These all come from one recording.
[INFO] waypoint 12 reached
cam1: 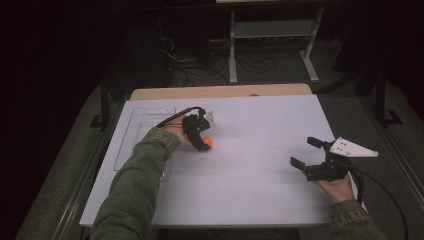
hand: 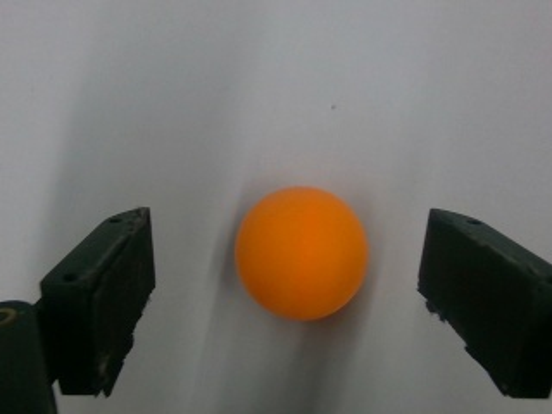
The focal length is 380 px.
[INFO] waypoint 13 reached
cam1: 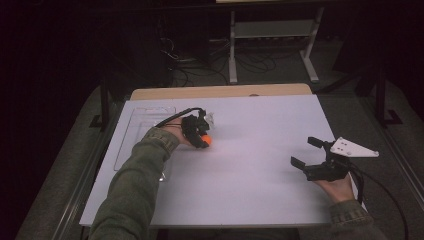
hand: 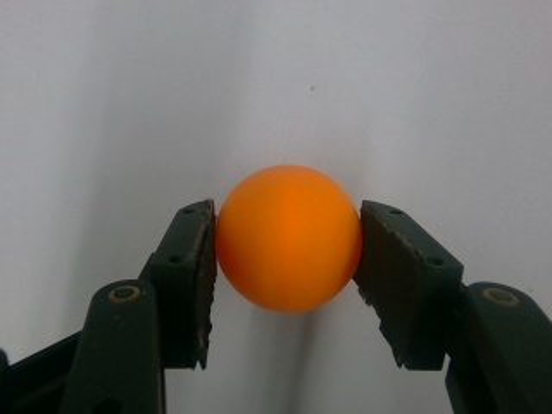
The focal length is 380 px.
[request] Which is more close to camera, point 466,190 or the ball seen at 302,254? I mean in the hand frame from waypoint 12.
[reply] the ball seen at 302,254
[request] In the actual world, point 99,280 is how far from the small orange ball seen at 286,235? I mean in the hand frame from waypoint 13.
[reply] 113 mm
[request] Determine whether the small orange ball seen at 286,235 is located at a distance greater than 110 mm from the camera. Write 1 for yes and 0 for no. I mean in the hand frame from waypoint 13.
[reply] 0
